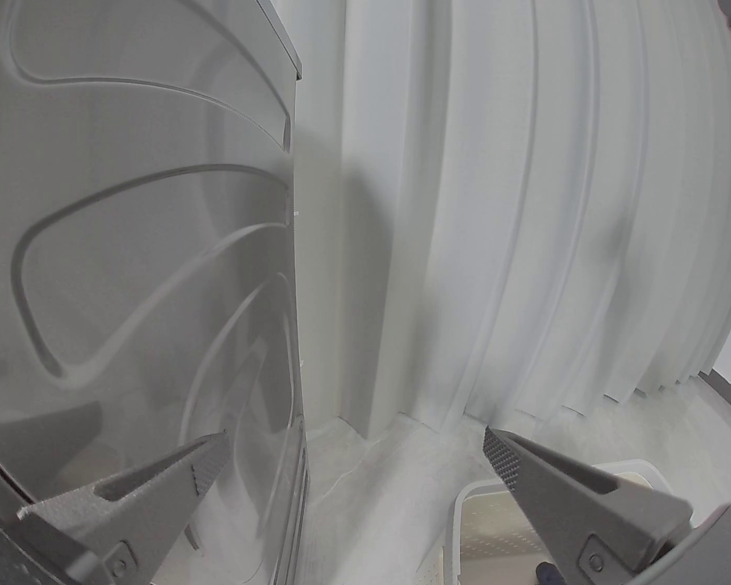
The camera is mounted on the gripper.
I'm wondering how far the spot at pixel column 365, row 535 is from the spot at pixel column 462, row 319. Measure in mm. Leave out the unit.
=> 538
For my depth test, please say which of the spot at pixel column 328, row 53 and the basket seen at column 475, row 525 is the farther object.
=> spot at pixel column 328, row 53
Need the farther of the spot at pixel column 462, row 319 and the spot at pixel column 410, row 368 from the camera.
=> spot at pixel column 410, row 368
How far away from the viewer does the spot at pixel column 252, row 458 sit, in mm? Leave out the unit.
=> 202
